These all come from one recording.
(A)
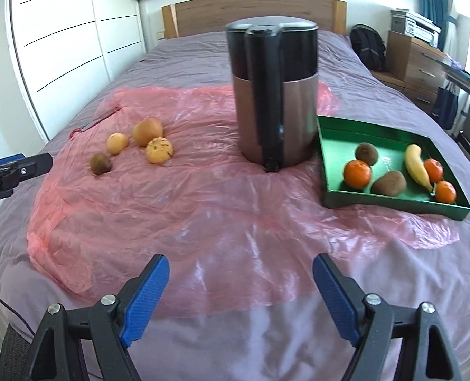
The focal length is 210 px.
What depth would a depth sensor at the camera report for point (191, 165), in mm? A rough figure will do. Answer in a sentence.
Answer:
I'd estimate 363 mm.
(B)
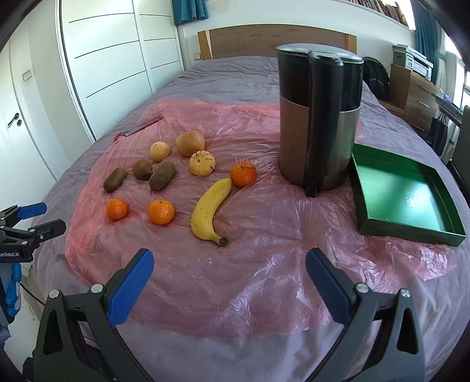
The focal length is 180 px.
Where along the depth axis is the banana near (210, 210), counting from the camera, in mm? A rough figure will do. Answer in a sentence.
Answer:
The banana near (210, 210) sits about 270 mm away.
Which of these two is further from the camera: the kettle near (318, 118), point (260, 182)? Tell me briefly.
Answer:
Point (260, 182), by depth.
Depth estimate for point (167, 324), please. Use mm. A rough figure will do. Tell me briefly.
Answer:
Looks like 161 mm.
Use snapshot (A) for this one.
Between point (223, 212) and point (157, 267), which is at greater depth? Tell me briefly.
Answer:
Probably point (223, 212).
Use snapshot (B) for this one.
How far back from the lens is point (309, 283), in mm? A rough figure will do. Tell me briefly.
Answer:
Approximately 176 mm.
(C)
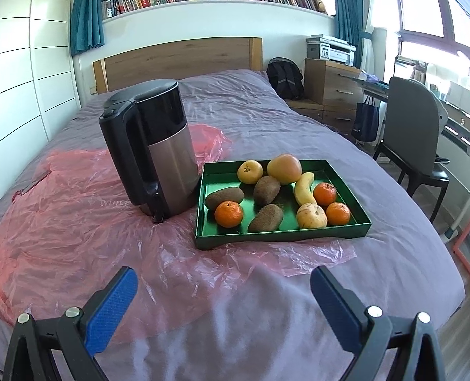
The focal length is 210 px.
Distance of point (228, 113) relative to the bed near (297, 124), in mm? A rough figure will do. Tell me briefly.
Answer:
About 298 mm, straight-line.
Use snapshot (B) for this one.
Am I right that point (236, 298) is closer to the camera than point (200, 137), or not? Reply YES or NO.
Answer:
YES
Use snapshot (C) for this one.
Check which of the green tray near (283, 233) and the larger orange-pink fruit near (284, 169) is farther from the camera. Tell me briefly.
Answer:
Looks like the larger orange-pink fruit.
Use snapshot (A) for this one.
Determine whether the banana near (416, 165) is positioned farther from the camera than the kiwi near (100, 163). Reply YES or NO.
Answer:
NO
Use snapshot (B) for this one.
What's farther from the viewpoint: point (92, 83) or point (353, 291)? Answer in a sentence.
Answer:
Point (92, 83) is the more distant one.
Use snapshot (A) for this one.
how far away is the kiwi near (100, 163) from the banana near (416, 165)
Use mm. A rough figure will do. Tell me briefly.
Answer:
Around 611 mm, point to point.
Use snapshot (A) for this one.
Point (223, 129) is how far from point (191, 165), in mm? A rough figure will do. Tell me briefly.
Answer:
Just about 116 mm.
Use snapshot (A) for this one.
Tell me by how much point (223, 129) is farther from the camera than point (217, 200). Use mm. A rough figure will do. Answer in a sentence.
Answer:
That's about 142 mm.
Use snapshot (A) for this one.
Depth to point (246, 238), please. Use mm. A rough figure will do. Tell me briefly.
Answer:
Somewhere near 241 mm.
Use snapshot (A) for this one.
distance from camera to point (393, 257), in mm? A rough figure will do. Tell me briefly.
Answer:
191 mm, roughly.
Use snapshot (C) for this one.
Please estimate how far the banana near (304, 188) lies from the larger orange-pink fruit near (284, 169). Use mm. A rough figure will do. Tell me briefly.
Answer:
approx 56 mm
